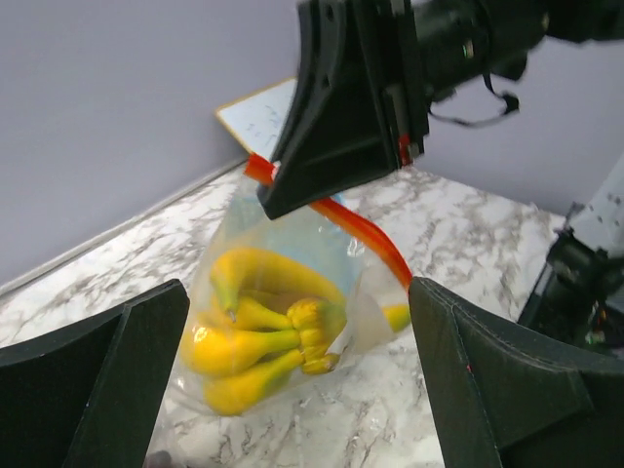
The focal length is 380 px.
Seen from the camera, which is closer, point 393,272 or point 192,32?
point 393,272

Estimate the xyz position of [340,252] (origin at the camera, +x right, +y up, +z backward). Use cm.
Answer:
(1.7, -0.9, -26.4)

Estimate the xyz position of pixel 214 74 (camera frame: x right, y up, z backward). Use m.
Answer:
(-0.226, 0.370, -0.854)

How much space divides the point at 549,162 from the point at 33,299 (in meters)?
1.003

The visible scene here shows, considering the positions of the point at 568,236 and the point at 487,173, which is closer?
the point at 568,236

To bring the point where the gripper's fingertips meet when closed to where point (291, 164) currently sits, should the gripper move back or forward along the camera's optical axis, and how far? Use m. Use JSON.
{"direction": "forward", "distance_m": 0.070}

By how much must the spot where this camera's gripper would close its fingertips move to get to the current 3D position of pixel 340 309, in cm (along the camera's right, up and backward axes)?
(2.5, -3.1, -12.0)

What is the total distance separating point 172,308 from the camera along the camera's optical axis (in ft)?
0.433

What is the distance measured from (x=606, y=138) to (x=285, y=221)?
0.722 metres

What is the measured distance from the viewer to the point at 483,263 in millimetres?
677

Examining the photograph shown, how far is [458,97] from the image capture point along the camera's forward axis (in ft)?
2.673

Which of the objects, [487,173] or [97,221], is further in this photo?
[487,173]

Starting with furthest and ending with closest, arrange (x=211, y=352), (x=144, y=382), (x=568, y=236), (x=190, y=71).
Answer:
1. (x=190, y=71)
2. (x=568, y=236)
3. (x=211, y=352)
4. (x=144, y=382)

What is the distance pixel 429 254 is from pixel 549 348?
639mm

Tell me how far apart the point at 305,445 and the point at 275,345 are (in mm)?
269

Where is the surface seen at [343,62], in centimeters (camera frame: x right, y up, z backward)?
(1.4, 9.0, -19.4)

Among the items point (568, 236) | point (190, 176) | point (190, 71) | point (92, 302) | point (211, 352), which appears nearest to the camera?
point (211, 352)

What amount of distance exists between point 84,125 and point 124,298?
1.056 feet

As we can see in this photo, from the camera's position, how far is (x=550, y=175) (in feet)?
2.570

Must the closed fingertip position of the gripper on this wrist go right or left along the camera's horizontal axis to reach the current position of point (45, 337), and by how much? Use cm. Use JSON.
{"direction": "left", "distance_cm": 5.6}

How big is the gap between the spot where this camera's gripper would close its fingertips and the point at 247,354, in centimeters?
11.6

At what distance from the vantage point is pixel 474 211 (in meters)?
0.792

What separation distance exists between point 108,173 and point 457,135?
2.453 ft

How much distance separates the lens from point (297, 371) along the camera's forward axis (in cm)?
26.3

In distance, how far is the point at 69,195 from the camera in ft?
2.338

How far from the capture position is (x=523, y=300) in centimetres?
61.1

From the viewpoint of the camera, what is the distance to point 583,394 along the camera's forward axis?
55mm
